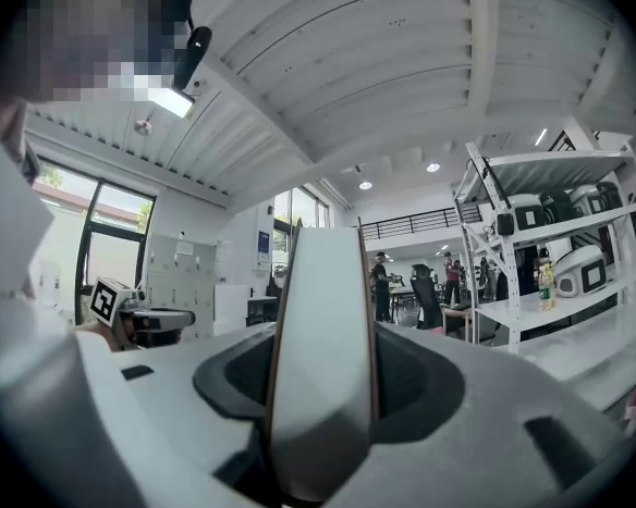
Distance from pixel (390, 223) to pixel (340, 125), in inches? 250.5in
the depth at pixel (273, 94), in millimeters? 1064mm
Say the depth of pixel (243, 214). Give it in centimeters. 323.2cm
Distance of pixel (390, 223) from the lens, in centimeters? 702.0cm
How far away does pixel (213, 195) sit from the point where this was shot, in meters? 2.561m
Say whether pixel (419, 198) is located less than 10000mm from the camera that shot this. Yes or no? yes
